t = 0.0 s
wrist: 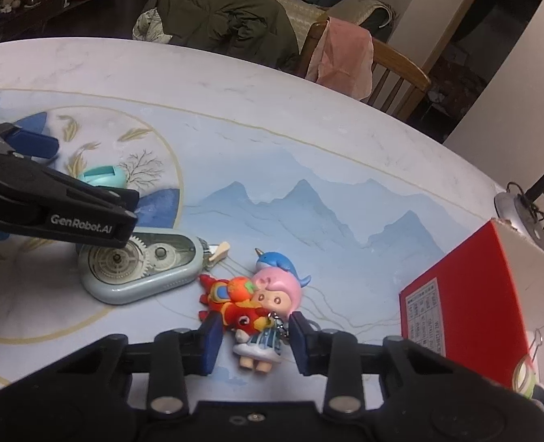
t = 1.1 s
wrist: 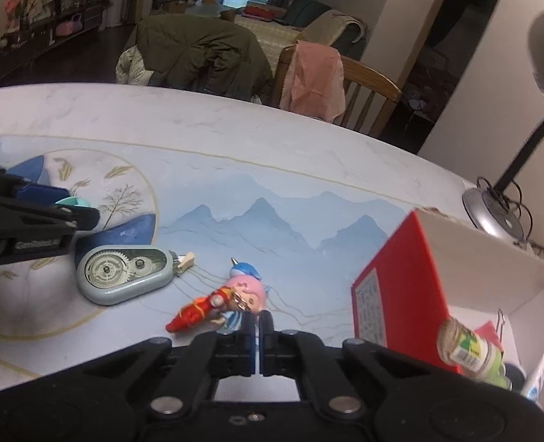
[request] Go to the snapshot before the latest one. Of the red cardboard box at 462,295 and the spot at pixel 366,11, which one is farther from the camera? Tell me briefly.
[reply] It's the spot at pixel 366,11.
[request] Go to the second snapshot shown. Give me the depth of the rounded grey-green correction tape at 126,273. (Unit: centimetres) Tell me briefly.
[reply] Somewhere near 21.4 centimeters.
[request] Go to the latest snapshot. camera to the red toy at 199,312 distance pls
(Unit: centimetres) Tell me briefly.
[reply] The depth is 18.8 centimeters.
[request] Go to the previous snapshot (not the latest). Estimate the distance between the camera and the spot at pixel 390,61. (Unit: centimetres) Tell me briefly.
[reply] The camera is 86.5 centimeters from the spot at pixel 390,61.
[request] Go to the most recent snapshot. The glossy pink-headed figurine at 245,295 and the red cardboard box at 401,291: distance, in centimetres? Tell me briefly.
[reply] The distance is about 11.0 centimeters.
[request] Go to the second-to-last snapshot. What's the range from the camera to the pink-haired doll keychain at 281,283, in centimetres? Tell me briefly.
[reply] About 17.3 centimeters from the camera.
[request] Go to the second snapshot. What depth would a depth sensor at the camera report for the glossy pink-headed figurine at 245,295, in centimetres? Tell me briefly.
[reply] That's 19.6 centimeters.
